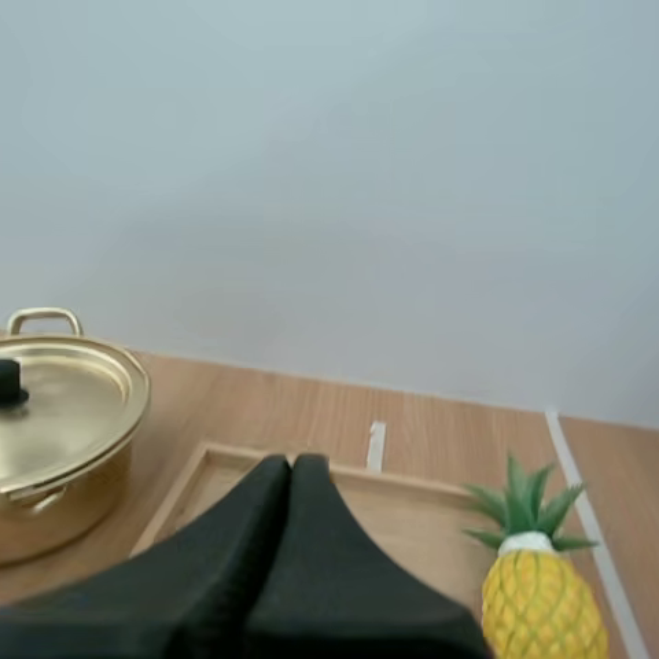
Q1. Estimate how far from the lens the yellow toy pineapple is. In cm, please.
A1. 25.5

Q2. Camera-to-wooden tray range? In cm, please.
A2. 36.5

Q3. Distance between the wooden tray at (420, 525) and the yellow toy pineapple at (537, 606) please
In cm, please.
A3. 11.8

